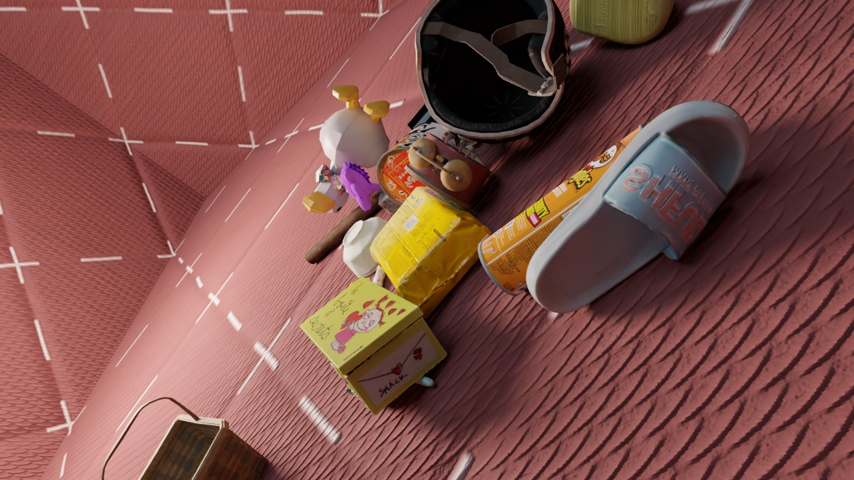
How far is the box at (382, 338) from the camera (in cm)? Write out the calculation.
Opposite edges: (340, 292), (413, 384)
Physical size parallel to the image plane ≈ 15.5 cm
Apparent size = √((413 - 340)² + (384 - 292)²) = 117 px
Focal length ≈ 610 px
Distance = focal length × physical size / apparent size = 610 × 15.5 / 117 = 80.8 cm
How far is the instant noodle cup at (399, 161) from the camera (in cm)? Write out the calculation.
Opposite edges: (380, 194), (452, 134)
Physical size parallel to the image plane ≈ 16.4 cm
Apparent size = √((452 - 380)² + (194 - 134)²) = 94 px
Distance = focal length × physical size / apparent size = 610 × 16.4 / 94 = 106.4 cm
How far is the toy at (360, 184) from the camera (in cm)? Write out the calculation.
Opposite edges: (340, 171), (372, 205)
Physical size parallel to the image plane ≈ 8.8 cm
Apparent size = √((372 - 340)² + (205 - 171)²) = 47 px
Distance = focal length × physical size / apparent size = 610 × 8.8 / 47 = 114.2 cm
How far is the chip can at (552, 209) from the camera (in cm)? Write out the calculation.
Opposite edges: (639, 126), (515, 295)
Physical size parallel to the image plane ≈ 22.5 cm
Apparent size = √((639 - 515)² + (295 - 126)²) = 210 px
Distance = focal length × physical size / apparent size = 610 × 22.5 / 210 = 65.4 cm
